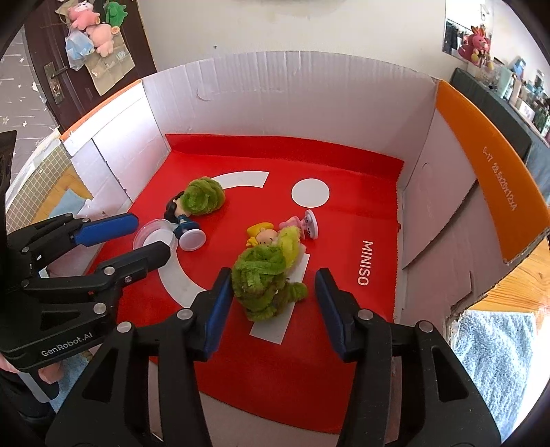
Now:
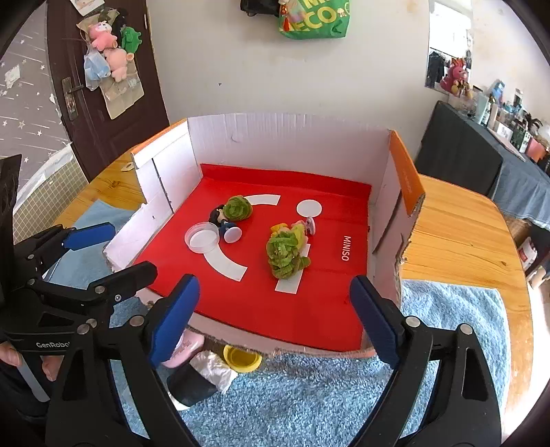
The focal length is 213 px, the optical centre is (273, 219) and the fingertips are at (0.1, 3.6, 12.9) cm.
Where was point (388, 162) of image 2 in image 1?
[435, 126]
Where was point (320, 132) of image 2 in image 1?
[325, 77]
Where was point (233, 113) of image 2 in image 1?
[197, 61]
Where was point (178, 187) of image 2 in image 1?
[135, 169]
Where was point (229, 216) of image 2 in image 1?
[189, 210]
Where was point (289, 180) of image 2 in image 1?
[282, 150]
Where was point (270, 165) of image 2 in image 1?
[255, 128]
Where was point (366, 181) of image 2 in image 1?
[396, 153]
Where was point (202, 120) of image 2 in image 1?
[159, 77]
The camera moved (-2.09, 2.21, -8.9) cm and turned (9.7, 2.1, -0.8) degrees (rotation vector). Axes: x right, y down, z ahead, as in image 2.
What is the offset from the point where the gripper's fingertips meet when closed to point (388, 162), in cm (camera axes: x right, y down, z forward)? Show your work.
In image 1: (435, 126)
Lens distortion: too large to triangulate
Depth by eye ≈ 21.1 cm
Right of the camera ≈ 13.2 cm
Down from the camera ≈ -6.6 cm
Offset = (right, down, depth) - fingertips = (13.2, -6.6, 21.1) - (0.1, 3.6, 12.9) = (13.1, -10.2, 8.2) cm
Would the fingertips close on that exact spot? no
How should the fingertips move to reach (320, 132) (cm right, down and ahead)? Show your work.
In image 1: (325, 77)
Lens distortion: too large to triangulate
Depth by eye ≈ 23.3 cm
Right of the camera ≈ 5.6 cm
Down from the camera ≈ -10.4 cm
Offset = (right, down, depth) - fingertips = (5.6, -10.4, 23.3) - (0.1, 3.6, 12.9) = (5.5, -14.0, 10.4) cm
Would the fingertips close on that exact spot? no
